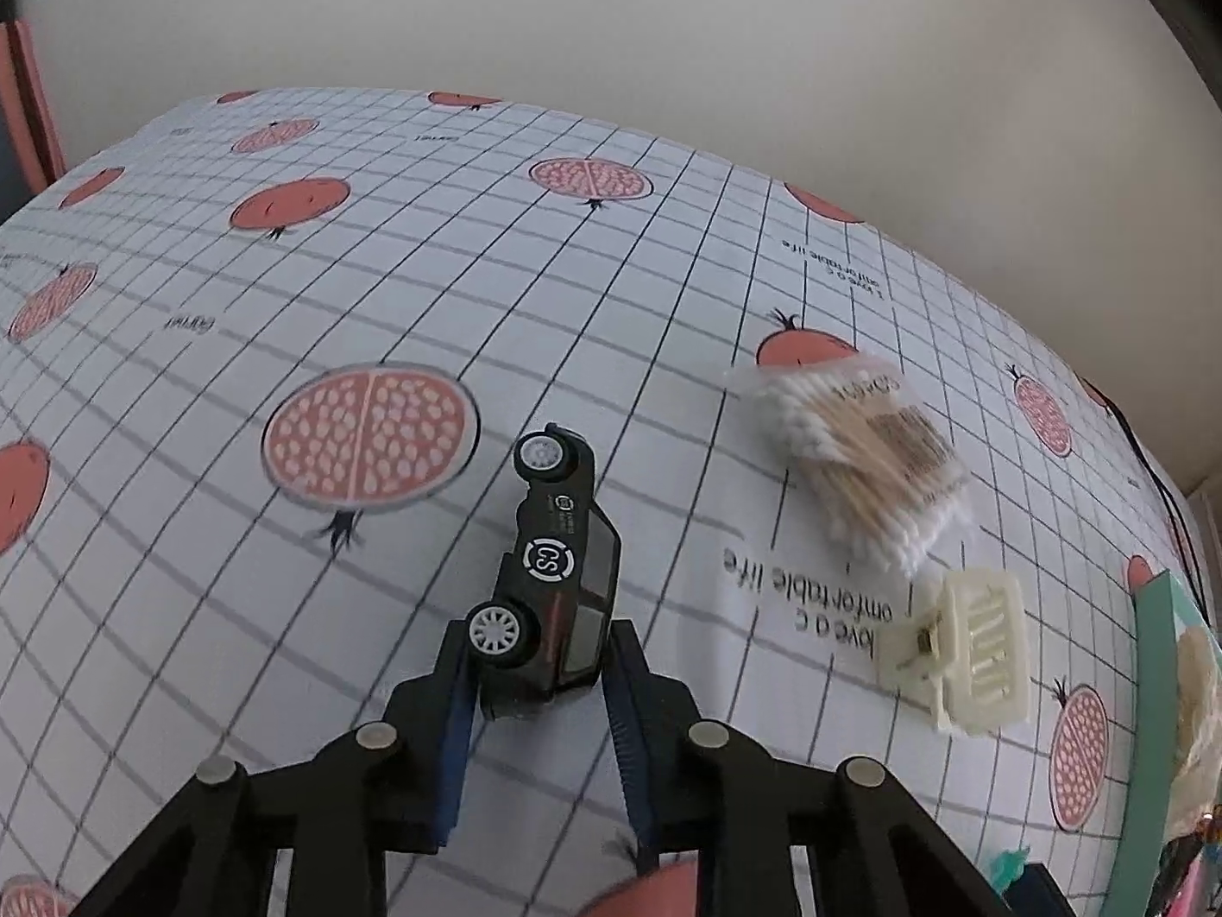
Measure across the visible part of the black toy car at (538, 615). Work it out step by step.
Actual span ≈ 6.5 cm
Edge pixels: (519, 714), (575, 433)
Span in the image = sqrt((575 - 519)^2 + (714 - 433)^2) = 287 px
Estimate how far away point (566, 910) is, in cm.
9.9
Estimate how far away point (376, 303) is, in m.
0.196
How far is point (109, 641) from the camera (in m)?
0.120
